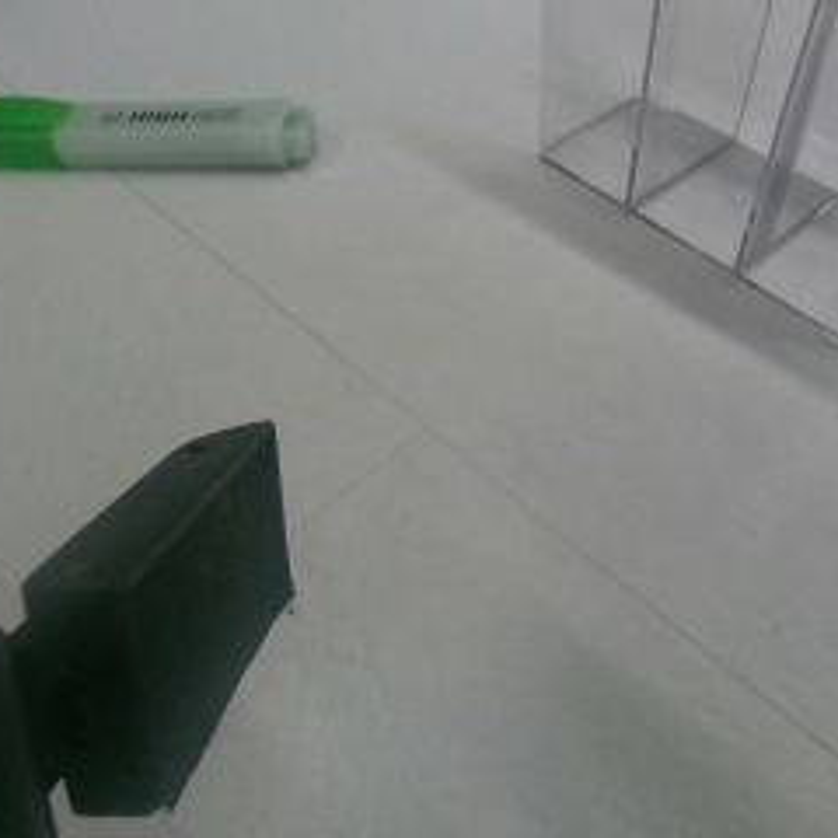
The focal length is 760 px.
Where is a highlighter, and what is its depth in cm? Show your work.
Location: (120, 134)
Endpoints: (125, 103), (125, 165)
Apparent size = 165 − 103 = 62 px
Physical size ≈ 2.1 cm
Depth = focal length × physical size / apparent size = 760 × 2.1 / 62 = 25.7 cm
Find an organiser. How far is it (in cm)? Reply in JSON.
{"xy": [808, 141], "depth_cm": 18.3}
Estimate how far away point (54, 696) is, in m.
0.063
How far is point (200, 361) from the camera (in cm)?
20.3
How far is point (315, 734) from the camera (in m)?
0.145
